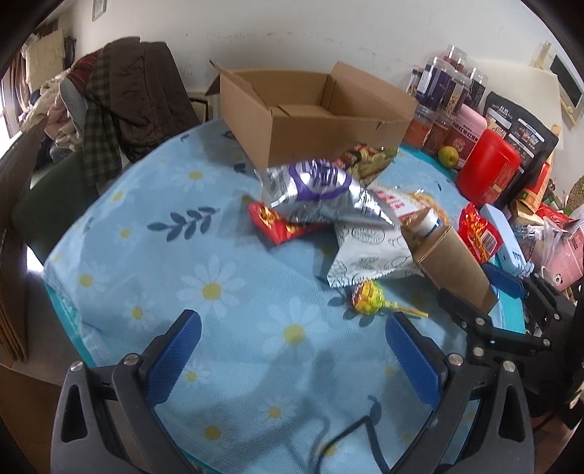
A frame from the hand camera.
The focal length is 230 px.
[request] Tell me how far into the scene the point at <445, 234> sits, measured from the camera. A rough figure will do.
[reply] 0.16 meters.
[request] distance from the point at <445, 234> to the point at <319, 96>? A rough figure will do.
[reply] 0.42 meters.
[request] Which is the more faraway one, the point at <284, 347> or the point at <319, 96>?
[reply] The point at <319, 96>.
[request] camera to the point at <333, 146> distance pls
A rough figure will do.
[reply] 0.24 meters.
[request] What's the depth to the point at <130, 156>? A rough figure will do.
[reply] 0.57 meters.
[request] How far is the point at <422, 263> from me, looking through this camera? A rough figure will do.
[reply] 0.17 meters.
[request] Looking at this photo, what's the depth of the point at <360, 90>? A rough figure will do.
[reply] 0.33 meters.
